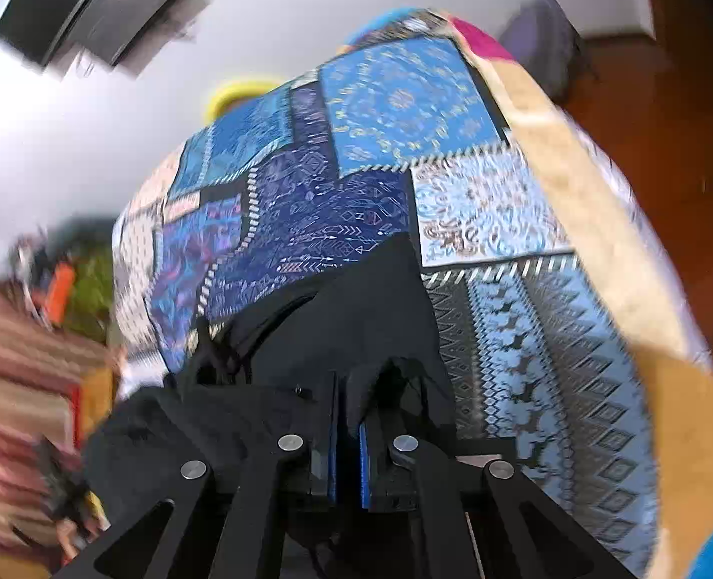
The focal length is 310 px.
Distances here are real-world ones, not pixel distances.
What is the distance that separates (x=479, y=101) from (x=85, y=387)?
1.279 meters

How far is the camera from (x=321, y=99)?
0.363 m

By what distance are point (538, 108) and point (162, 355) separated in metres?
0.656

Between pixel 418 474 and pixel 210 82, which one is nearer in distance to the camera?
pixel 418 474

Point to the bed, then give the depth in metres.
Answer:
(603, 256), 0.202 metres

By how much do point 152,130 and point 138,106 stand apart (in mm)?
137

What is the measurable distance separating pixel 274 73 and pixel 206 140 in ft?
2.328

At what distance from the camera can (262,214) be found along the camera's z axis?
1.242 ft

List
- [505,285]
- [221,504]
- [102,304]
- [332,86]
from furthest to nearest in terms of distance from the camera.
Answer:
1. [102,304]
2. [332,86]
3. [505,285]
4. [221,504]

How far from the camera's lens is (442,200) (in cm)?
27.7

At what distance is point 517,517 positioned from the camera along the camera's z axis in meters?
0.046

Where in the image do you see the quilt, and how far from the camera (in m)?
(403,116), 0.338 m

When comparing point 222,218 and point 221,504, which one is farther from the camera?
point 222,218

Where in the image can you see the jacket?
(352, 316)

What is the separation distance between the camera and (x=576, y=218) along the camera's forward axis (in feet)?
0.735

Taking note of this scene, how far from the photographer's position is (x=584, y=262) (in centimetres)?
20.2

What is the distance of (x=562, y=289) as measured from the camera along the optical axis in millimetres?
177

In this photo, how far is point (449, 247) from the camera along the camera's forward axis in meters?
0.243

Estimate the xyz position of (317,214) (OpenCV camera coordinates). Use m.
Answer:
(-0.040, -0.079, 0.313)

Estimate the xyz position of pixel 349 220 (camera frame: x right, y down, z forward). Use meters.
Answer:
(-0.006, -0.065, 0.285)
